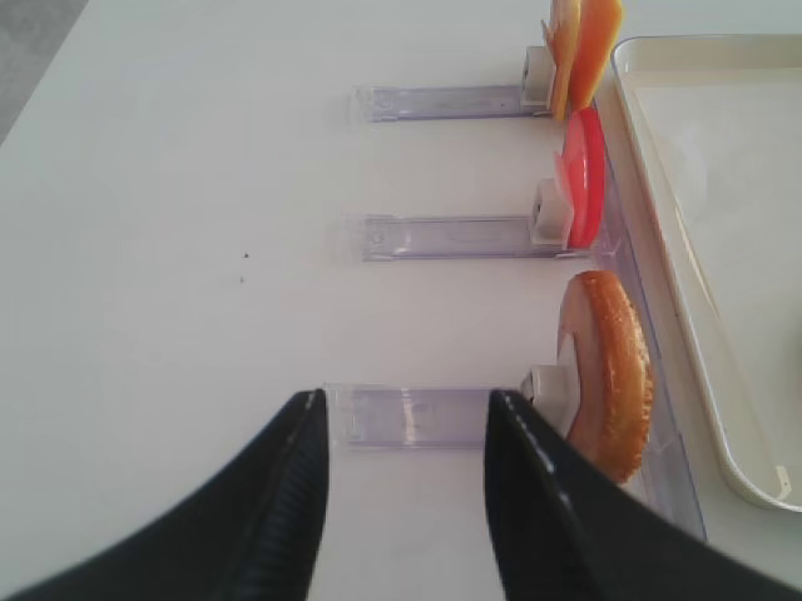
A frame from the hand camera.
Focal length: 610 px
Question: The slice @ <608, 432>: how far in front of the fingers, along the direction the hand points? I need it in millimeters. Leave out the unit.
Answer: 98

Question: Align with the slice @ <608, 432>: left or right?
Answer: right

